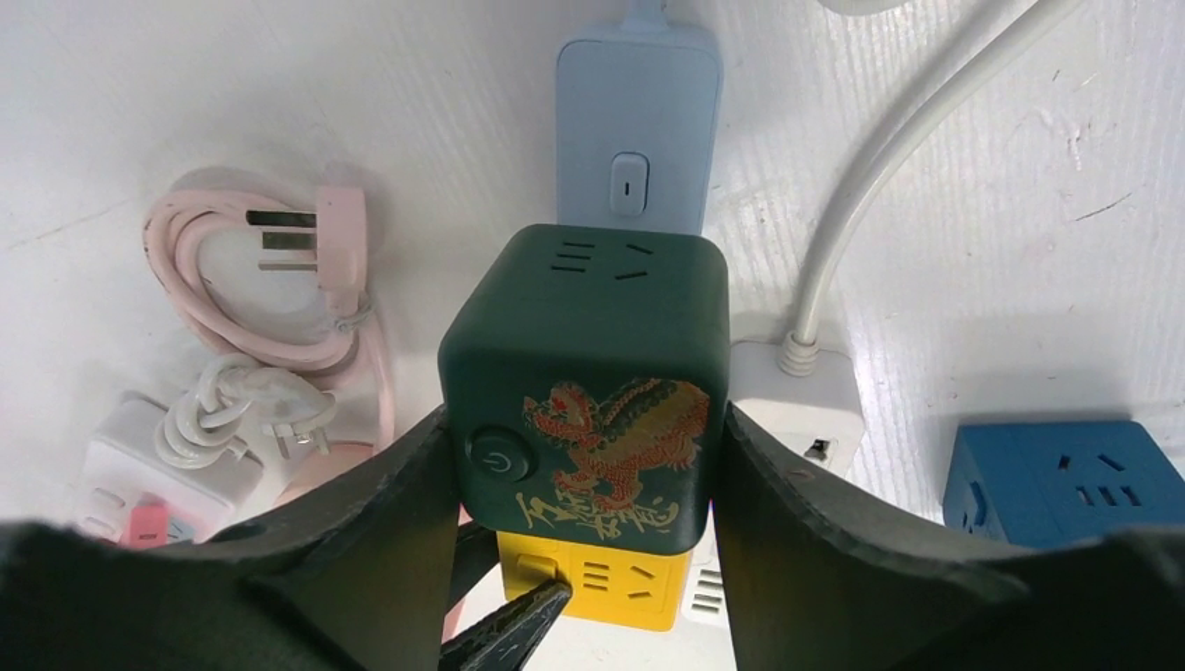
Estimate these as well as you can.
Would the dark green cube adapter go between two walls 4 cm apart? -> No
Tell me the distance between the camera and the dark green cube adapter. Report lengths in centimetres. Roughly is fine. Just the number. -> 11
